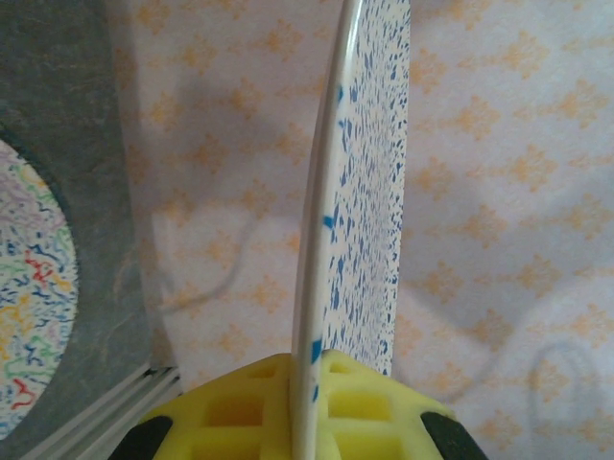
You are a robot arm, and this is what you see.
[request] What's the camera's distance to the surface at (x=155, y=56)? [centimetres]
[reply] It's roughly 55 centimetres from the lens.
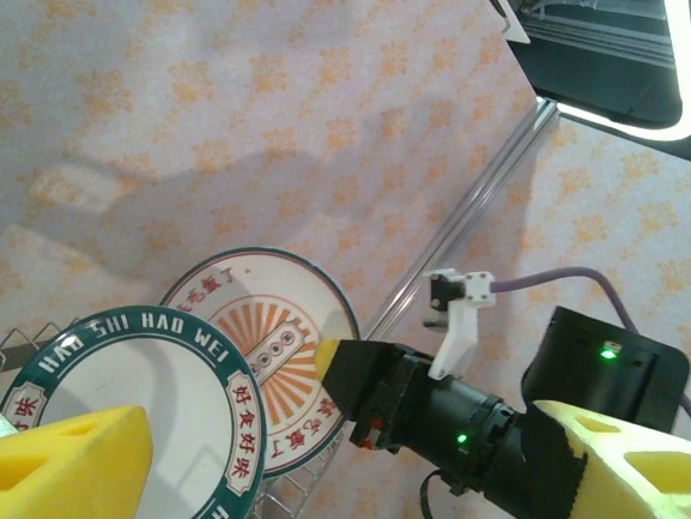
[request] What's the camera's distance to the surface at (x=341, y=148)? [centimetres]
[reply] It's roughly 68 centimetres from the lens.
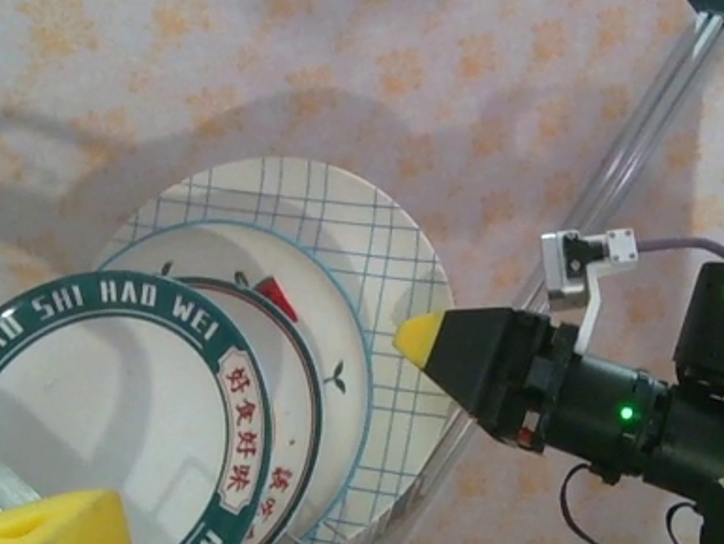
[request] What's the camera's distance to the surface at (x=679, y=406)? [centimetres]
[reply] It's roughly 38 centimetres from the lens.
